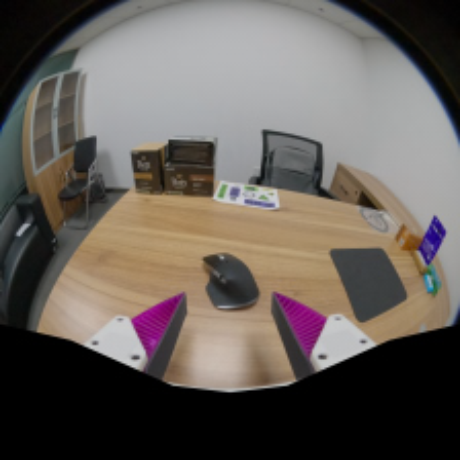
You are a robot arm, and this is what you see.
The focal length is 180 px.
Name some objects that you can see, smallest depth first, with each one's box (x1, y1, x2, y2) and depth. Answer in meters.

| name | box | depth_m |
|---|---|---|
| black computer mouse | [203, 253, 259, 310] | 0.269 |
| black mouse pad | [331, 248, 407, 322] | 0.312 |
| brown cardboard box | [131, 142, 166, 195] | 0.445 |
| brown cardboard box | [164, 162, 214, 197] | 0.492 |
| black chair | [248, 129, 337, 199] | 0.916 |
| wooden sideboard | [331, 162, 425, 236] | 1.047 |

